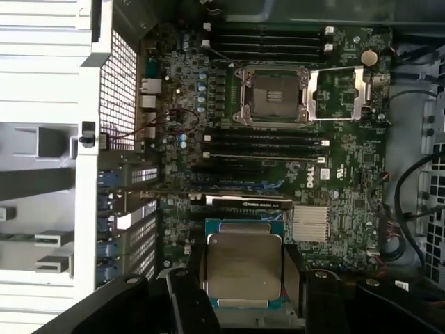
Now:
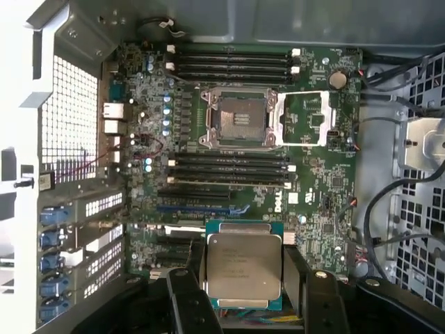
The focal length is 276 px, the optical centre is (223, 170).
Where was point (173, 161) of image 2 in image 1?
[209, 136]
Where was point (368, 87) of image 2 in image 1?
[397, 65]
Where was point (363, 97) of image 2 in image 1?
[392, 75]
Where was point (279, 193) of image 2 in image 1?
[311, 168]
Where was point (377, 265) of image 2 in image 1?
[411, 239]
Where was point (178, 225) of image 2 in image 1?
[219, 194]
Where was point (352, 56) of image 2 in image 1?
[383, 35]
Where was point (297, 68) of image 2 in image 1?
[331, 45]
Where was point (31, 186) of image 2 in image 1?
[92, 143]
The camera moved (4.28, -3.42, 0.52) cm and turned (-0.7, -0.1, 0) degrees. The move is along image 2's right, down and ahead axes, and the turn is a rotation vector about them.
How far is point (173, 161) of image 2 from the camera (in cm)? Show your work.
Same point in image 1: (209, 136)
Lens distortion: small
Corrected for the turn = (209, 136) rotated by (0.7, 0.1, 0) degrees = (209, 133)
Disparity in x = 209 - 173 = 36 px
Pixels from centre = 209 - 223 = -14 px
Depth = (focal length · move right - pixels from centre · move ahead) / disparity = (276 · 4.28 - (-14) · 0.52) / 36 = (1181.28 - (-7.28)) / 36 = 1188.56 / 36 = 33.0 cm
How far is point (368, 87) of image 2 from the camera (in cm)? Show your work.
Same point in image 1: (397, 65)
Lens distortion: small
Corrected for the turn = (397, 65) rotated by (0.7, 0.1, 0) degrees = (399, 61)
Disparity in x = 399 - 368 = 31 px
Pixels from centre = 399 - 223 = 176 px
Depth = (focal length · move right - pixels from centre · move ahead) / disparity = (276 · 4.28 - 176 · 0.52) / 31 = (1181.28 - 91.52) / 31 = 1089.76 / 31 = 35.2 cm
